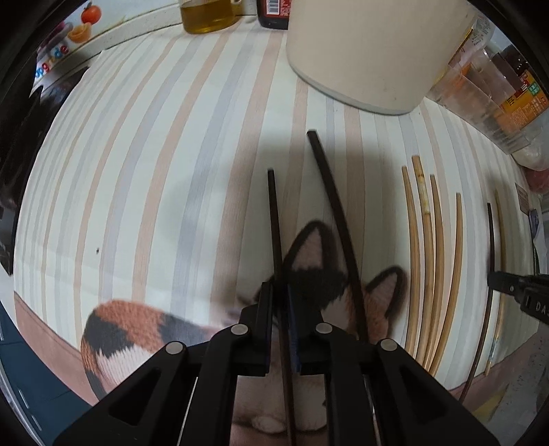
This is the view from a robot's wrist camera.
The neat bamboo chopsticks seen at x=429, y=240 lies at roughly 13.1 centimeters from the camera.
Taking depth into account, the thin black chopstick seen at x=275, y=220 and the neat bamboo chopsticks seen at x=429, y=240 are 11.9 centimeters apart.
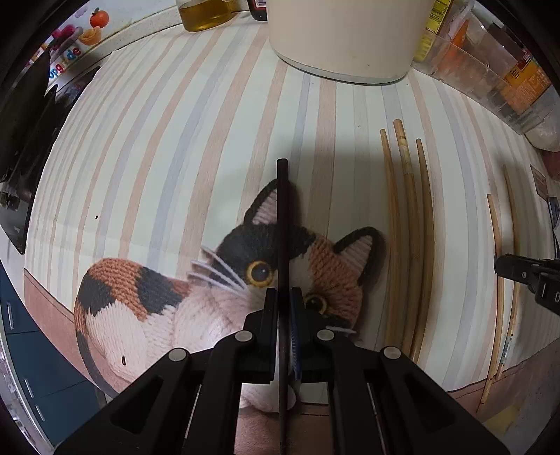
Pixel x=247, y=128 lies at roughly 14.3 centimeters from the camera.
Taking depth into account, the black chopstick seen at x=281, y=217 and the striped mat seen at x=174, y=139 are 11.2 centimeters apart.
